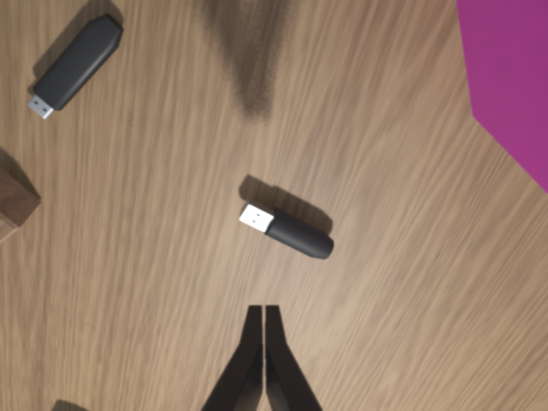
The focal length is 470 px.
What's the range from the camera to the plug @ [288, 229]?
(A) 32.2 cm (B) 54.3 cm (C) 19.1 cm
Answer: (C) 19.1 cm
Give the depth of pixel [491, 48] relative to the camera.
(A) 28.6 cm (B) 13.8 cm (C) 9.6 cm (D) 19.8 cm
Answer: (B) 13.8 cm
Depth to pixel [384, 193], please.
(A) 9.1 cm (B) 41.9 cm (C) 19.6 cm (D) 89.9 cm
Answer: (C) 19.6 cm
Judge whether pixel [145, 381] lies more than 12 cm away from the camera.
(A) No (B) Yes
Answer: (B) Yes
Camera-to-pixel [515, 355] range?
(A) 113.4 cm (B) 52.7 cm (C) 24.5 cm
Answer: (C) 24.5 cm
